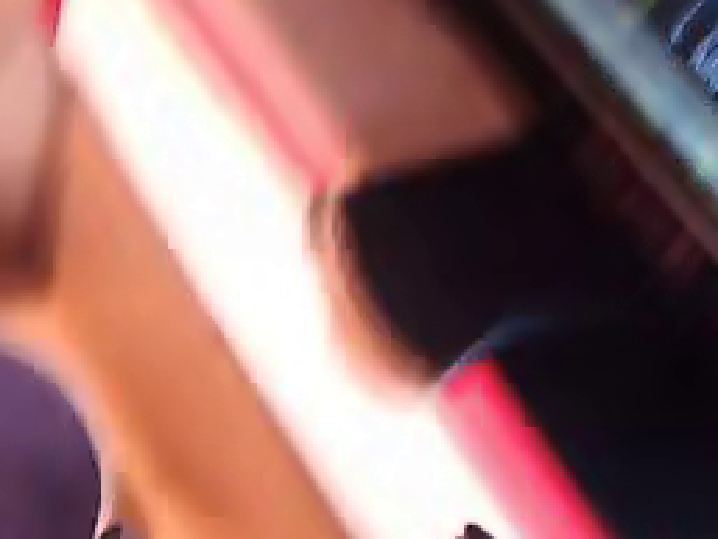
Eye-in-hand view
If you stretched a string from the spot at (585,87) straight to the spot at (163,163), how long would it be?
About 80 millimeters, straight-line.
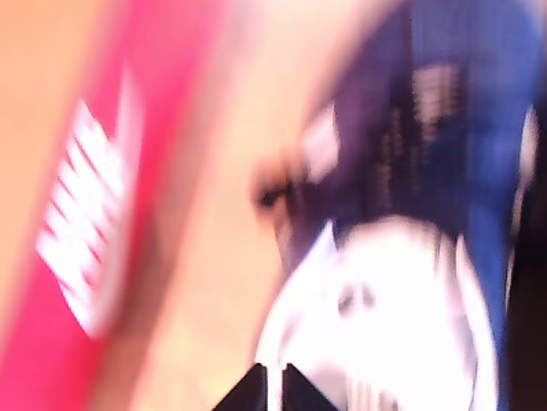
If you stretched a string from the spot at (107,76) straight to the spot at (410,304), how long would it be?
About 155 millimeters, straight-line.
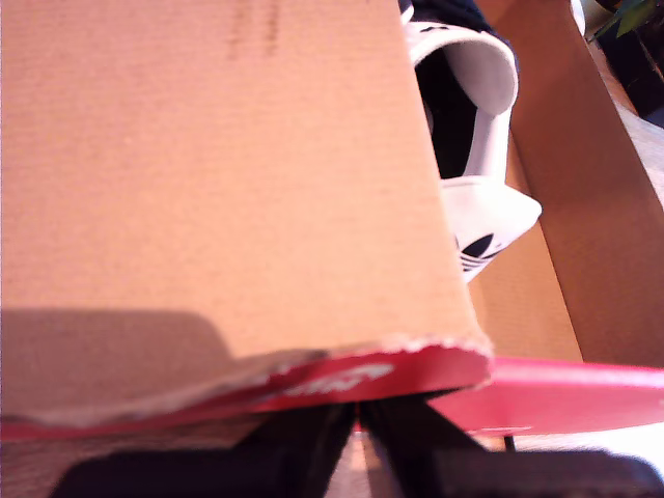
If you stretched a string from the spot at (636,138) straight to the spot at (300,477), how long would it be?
About 633 millimeters, straight-line.
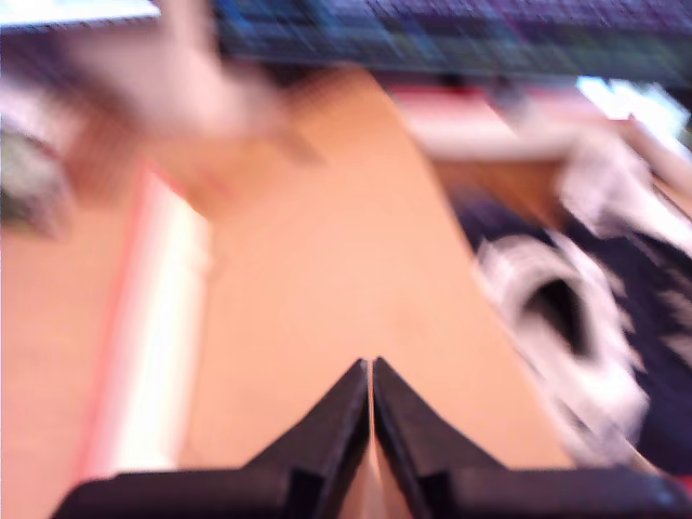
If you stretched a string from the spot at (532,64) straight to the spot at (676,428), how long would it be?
About 336 millimeters, straight-line.
